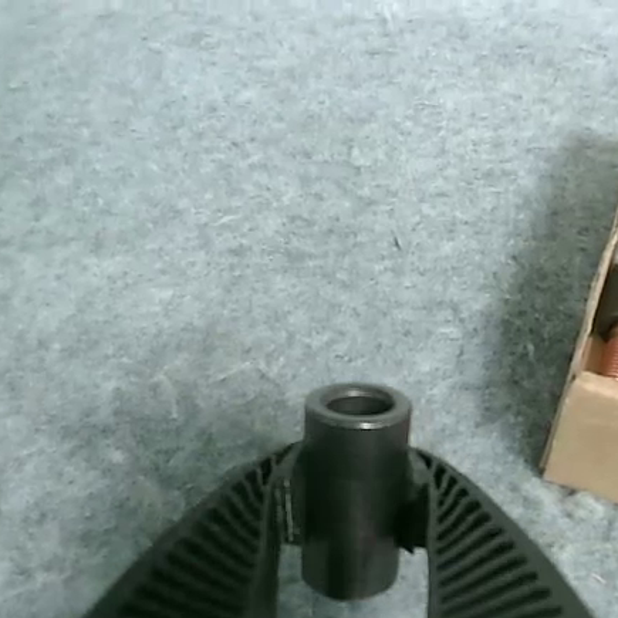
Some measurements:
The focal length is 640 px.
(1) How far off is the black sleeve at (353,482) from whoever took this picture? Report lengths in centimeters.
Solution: ~11.3 cm
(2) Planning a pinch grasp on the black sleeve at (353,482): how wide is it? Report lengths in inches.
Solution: ~0.9 in
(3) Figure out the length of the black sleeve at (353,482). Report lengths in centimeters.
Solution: ~4.1 cm
